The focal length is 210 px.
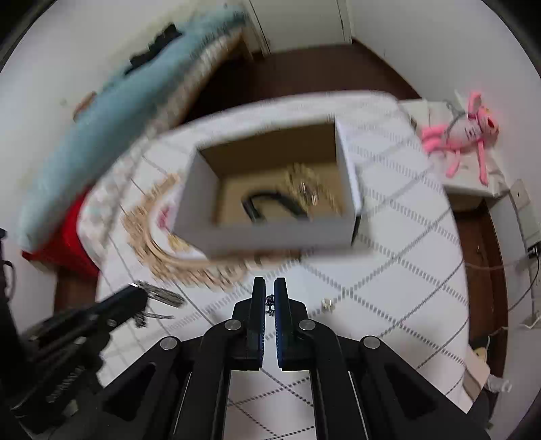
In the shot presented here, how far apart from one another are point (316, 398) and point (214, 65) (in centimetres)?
123.2

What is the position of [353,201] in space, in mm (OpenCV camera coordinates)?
(65, -22, 149)

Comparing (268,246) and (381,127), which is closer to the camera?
(268,246)

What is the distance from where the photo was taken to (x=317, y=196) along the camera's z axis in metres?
0.235

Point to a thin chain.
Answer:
(269,305)

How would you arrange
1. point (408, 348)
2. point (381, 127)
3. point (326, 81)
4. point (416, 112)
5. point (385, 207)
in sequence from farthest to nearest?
point (326, 81) → point (416, 112) → point (381, 127) → point (385, 207) → point (408, 348)

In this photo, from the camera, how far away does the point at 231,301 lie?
215mm

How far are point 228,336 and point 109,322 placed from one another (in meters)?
0.087

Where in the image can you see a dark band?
(288, 202)

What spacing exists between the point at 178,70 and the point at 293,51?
5.224ft

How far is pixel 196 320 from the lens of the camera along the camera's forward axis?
21.6 cm

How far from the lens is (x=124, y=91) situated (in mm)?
394

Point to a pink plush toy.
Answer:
[467,135]

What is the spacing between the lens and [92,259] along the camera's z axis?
1.186ft

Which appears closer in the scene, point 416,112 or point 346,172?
point 346,172

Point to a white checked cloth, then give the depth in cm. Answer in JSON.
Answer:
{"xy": [406, 288], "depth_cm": 16.8}

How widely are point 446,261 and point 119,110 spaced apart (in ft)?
2.359

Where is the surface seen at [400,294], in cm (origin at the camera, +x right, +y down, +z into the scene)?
(12.8, 6.3, 16.8)

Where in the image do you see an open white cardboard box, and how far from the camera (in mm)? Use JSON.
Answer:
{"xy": [267, 234], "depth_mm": 183}

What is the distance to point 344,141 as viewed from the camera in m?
0.173

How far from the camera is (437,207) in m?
0.186

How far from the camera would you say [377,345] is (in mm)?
65
